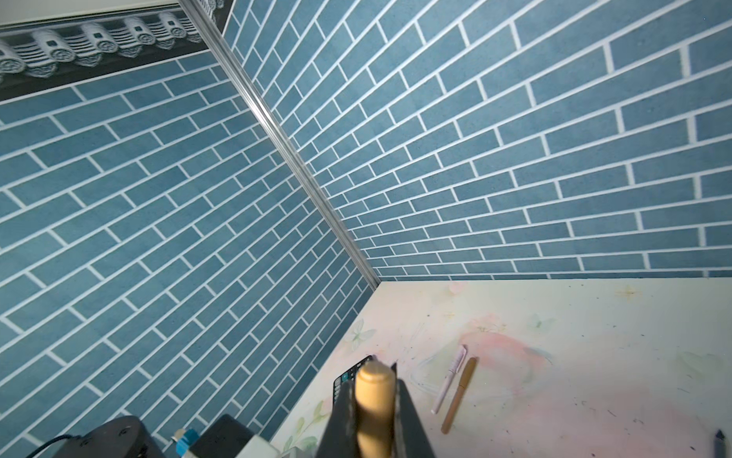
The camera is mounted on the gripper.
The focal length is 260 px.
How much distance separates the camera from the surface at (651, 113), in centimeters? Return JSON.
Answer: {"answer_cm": 35.4}
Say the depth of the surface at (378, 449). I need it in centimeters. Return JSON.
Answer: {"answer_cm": 7.7}
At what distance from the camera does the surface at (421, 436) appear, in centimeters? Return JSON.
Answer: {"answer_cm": 6.5}
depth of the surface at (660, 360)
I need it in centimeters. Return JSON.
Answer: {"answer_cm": 35.6}
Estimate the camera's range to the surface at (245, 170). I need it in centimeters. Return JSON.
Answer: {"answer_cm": 75.7}
